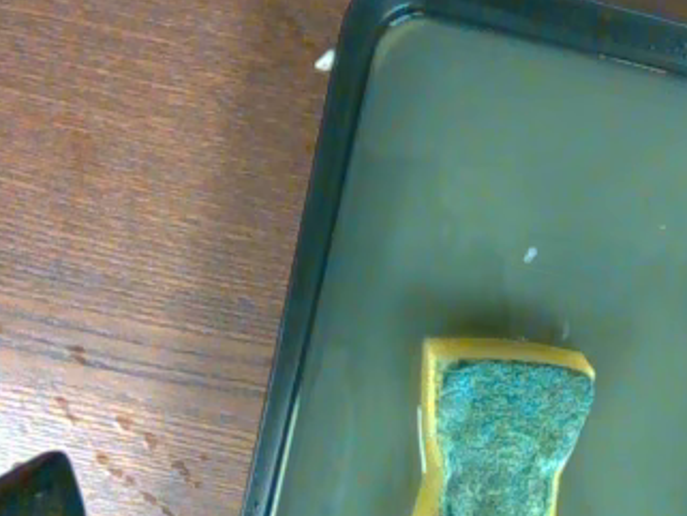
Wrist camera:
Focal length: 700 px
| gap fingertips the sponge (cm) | 13.2 |
